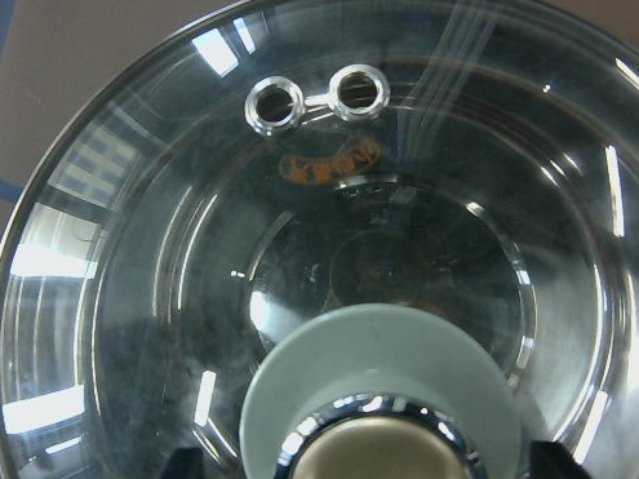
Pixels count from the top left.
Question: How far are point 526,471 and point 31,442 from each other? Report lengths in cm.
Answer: 15.1

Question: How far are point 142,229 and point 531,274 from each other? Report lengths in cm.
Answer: 16.1

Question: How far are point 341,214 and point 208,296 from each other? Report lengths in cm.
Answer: 6.9

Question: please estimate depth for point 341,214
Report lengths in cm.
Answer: 26.8

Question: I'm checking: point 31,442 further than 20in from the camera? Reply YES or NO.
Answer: NO.

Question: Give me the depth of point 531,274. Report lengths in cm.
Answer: 25.6

